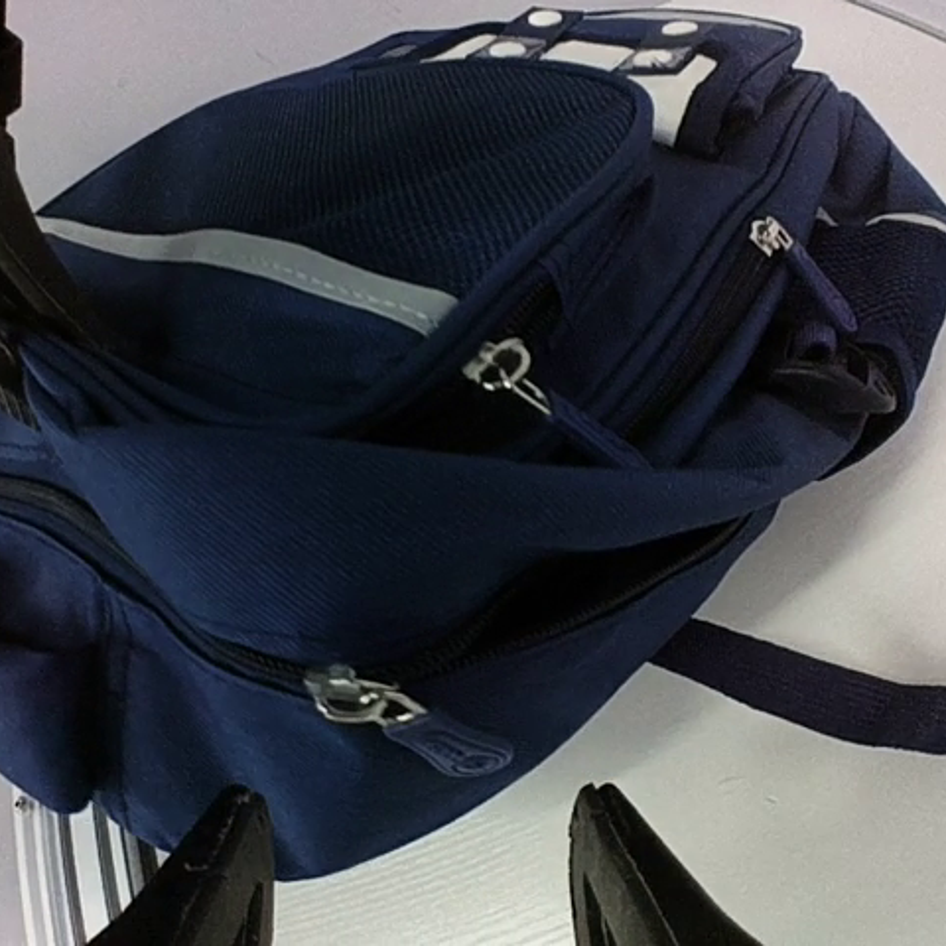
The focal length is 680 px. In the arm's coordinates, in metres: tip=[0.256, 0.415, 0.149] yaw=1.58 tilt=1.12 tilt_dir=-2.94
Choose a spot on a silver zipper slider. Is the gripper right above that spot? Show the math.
Silver zipper slider: at (349, 700)
Going straight down, the gripper lands at: (599, 853)
Offset right in the picture ≈ -0.013 m
Offset up in the picture ≈ 0.017 m
Picture right, in the arm's axes = (cos(yaw), sin(yaw)) = (cos(1.58), sin(1.58)) = (-0.009, 1.000)
Picture up, in the arm's axes = (-sin(yaw), cos(yaw)) = (-1.000, -0.009)
Move = offset right × picture right + offset up × picture up = -0.013 × (-0.009, 1.000) + 0.017 × (-1.000, -0.009) = (-0.017, -0.013) m
New position = tip + move = (0.256, 0.415) + (-0.017, -0.013) = (0.239, 0.402) m
Distance to move = √((-0.017)² + (-0.013)²) = 0.021 m
Lined up (within 0.02 m)? 0.021 ≥ 0.02, so no
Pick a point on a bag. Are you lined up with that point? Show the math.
Bag: at (497, 316)
Going straight down, the gripper lands at: (599, 853)
Offset right in the picture ≈ 0.020 m, ignoring height (the point only appears left of the landing spot because of the viewpoint)
Offset up in the picture ≈ 0.075 m
Picture right, in the arm's axes = (cos(yaw), sin(yaw)) = (cos(1.58), sin(1.58)) = (-0.009, 1.000)
Picture up, in the arm's axes = (-sin(yaw), cos(yaw)) = (-1.000, -0.009)
Move = offset right × picture right + offset up × picture up = 0.020 × (-0.009, 1.000) + 0.075 × (-1.000, -0.009) = (-0.075, 0.019) m
New position = tip + move = (0.256, 0.415) + (-0.075, 0.019) = (0.181, 0.434) m
Distance to move = √((-0.075)² + 0.019²) = 0.077 m
Lined up (within 0.02 m)? 0.077 ≥ 0.02, so no
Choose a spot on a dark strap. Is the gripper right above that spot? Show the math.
Dark strap: at (844, 704)
Going straight down, the gripper lands at: (599, 853)
Offset right in the picture ≈ 0.092 m
Offset up in the picture ≈ 0.036 m
Picture right, in the arm's axes = (cos(yaw), sin(yaw)) = (cos(1.58), sin(1.58)) = (-0.009, 1.000)
Picture up, in the arm's axes = (-sin(yaw), cos(yaw)) = (-1.000, -0.009)
Move = offset right × picture right + offset up × picture up = 0.092 × (-0.009, 1.000) + 0.036 × (-1.000, -0.009) = (-0.037, 0.092) m
New position = tip + move = (0.256, 0.415) + (-0.037, 0.092) = (0.219, 0.507) m
Distance to move = √((-0.037)² + 0.092²) = 0.099 m
Lined up (within 0.02 m)? 0.099 ≥ 0.02, so no
